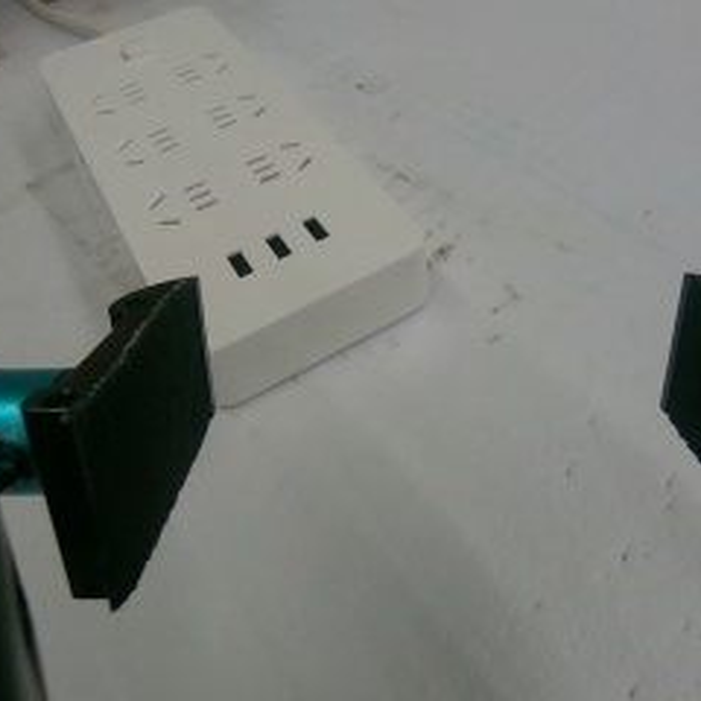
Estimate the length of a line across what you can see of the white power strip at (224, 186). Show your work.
Physical span ≈ 8.4 cm
Opposite edges: (127, 239), (326, 132)
Apparent span = sqrt((326 - 127)^2 + (239 - 132)^2) = 226 px
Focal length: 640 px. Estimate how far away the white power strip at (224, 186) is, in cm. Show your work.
Distance from the camera = focal length * physical span / apparent span = 640 * 8.4 / 226 = 23.8 cm
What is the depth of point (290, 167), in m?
0.235
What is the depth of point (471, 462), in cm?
19.2
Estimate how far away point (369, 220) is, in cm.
21.5
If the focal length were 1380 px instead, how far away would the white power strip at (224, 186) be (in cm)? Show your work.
Distance from the camera = focal length * physical span / apparent span = 1380 * 8.4 / 226 = 51.3 cm
